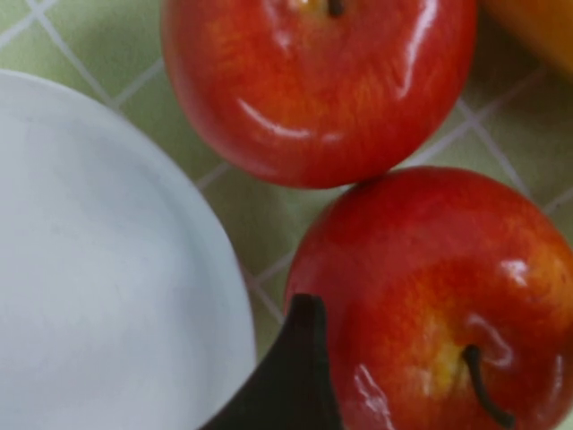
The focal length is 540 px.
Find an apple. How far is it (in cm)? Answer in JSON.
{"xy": [311, 93], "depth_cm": 12.0}
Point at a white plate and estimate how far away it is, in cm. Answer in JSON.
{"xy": [126, 320], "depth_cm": 20.0}
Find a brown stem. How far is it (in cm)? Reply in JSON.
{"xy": [472, 354], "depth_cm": 12.0}
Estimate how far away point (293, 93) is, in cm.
12.1
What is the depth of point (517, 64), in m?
0.180
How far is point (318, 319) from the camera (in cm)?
9.6
